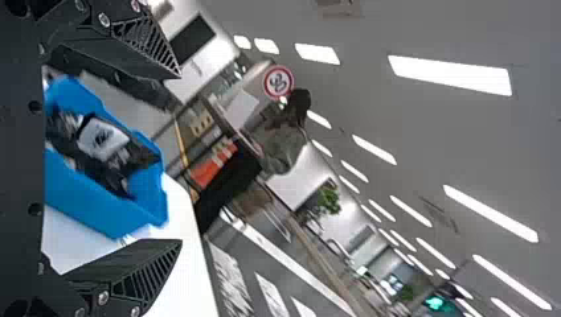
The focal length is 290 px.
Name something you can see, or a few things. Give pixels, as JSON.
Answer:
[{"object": "labelled packet", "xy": [102, 139]}]

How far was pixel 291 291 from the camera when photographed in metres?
3.85

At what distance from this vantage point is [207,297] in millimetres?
528

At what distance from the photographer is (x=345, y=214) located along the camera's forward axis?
735.5 cm

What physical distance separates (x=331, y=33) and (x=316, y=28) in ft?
1.06

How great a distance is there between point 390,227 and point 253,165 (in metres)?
6.20

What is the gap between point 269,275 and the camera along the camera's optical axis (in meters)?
3.61

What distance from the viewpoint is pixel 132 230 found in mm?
425

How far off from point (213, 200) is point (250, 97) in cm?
77.0

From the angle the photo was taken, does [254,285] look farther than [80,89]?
Yes

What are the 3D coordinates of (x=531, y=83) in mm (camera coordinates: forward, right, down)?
(2055, 1781, -532)

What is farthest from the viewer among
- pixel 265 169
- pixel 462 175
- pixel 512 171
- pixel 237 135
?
pixel 462 175

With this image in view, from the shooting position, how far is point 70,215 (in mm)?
391

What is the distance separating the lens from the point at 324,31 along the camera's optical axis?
386.6 cm

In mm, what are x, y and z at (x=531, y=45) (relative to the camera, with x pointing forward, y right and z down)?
(1862, 1612, -733)

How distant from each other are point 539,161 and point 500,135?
14.30 inches

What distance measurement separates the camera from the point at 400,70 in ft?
10.02

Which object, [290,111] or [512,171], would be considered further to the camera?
[512,171]
